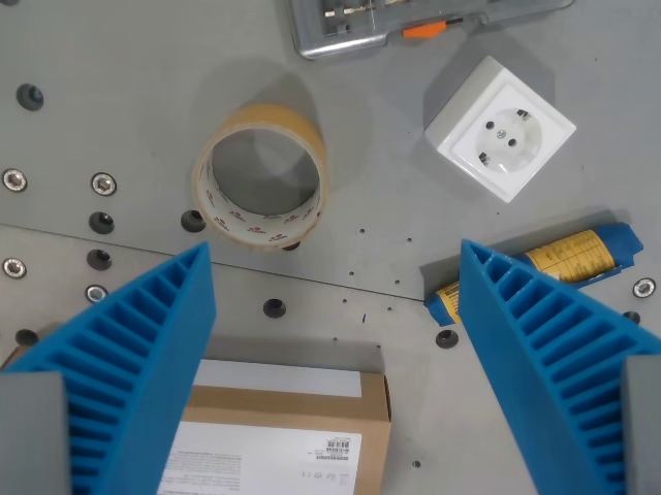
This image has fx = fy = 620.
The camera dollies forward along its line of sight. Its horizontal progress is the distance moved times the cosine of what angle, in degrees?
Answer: Approx. 65 deg
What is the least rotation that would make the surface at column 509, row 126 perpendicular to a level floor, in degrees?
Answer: Approx. 77 deg
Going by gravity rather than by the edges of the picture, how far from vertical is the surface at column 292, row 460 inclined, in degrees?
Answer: Approx. 89 deg
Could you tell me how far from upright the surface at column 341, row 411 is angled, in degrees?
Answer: Approx. 1 deg
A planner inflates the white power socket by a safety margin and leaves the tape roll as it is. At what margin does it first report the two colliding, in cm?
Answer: Approx. 6.6 centimetres
